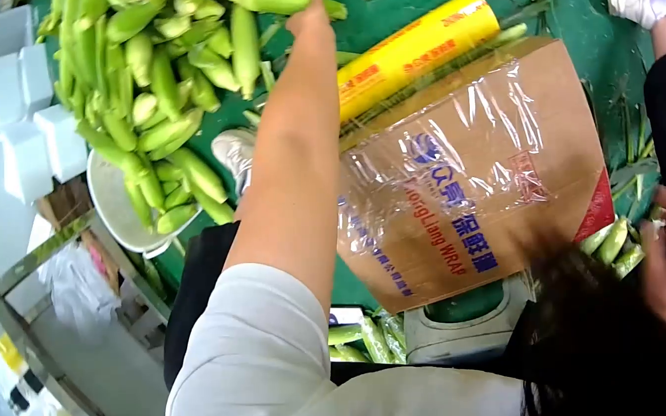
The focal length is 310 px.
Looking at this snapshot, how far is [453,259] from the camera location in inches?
17.36

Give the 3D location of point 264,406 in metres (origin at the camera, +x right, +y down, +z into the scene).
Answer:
(-0.039, 0.103, 0.131)

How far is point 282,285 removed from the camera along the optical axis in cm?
18.8

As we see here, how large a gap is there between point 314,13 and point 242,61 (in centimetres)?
20.8

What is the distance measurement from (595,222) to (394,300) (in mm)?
357

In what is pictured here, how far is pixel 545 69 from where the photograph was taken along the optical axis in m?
0.263

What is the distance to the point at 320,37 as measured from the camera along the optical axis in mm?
381

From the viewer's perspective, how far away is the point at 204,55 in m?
0.562

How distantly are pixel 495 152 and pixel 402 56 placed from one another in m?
0.216

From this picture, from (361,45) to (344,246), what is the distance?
1.206 feet

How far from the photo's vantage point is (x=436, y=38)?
0.397 metres

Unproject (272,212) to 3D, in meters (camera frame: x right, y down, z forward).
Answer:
(-0.048, 0.004, 0.237)

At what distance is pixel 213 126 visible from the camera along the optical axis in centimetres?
70.3

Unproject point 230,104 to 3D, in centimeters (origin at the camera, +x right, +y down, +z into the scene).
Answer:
(-24.8, -23.4, 66.4)

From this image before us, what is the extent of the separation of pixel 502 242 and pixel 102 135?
0.946 m

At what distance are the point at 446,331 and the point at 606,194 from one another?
340 mm

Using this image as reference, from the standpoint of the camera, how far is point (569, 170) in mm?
315

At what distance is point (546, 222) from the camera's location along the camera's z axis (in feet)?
1.198
